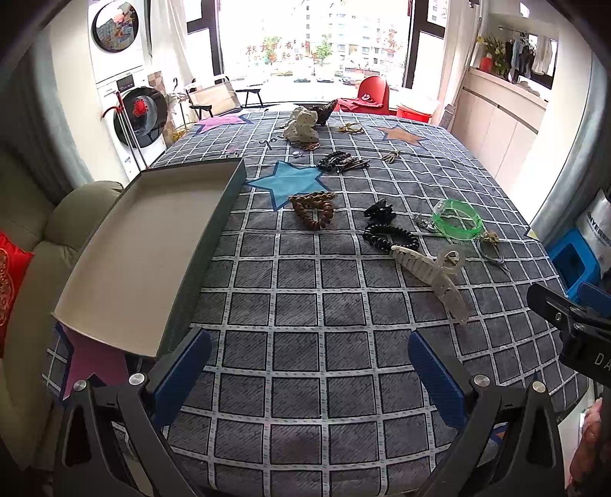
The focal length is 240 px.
Order the spot at pixel column 171, row 218 and the spot at pixel column 253, row 155 by distance to the camera: which is closest?
=> The spot at pixel column 171, row 218.
Which object has the greater depth, the spot at pixel column 259, row 176 or the spot at pixel column 477, row 366?
=> The spot at pixel column 259, row 176.
Is it the case that the spot at pixel column 285, row 146 lies farther from the camera than the spot at pixel column 418, row 363? (yes/no)
=> Yes.
